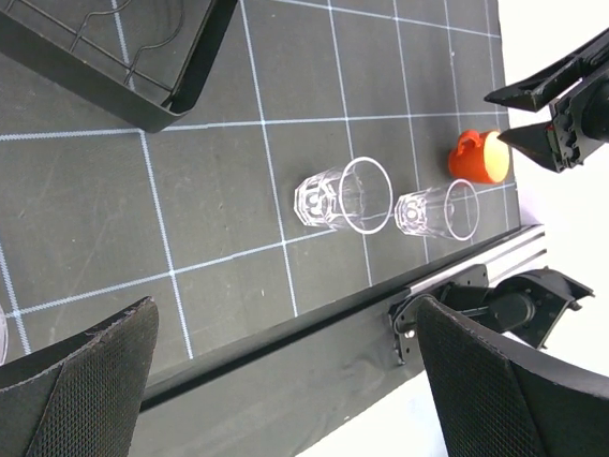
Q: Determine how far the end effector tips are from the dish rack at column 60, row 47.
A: roughly 18.4 centimetres
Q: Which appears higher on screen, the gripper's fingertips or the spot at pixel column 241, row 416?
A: the gripper's fingertips
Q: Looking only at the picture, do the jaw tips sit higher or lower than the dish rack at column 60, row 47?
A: lower
